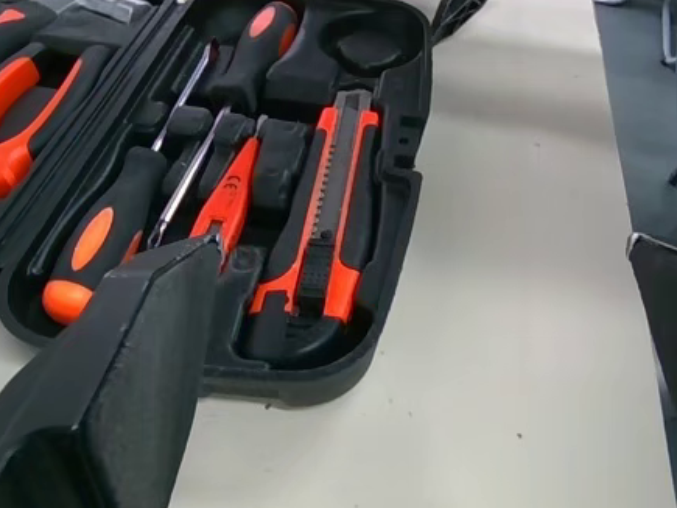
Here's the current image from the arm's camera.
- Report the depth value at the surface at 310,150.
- 10.8 in.
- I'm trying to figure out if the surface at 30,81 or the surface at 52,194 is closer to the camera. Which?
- The surface at 52,194.
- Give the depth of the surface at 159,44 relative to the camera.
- 12.3 in.
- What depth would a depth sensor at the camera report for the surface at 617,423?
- 8.5 in.
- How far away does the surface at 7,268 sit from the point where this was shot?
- 8.9 in.
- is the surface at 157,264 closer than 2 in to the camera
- No.
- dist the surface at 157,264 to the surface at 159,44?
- 10.4 in.
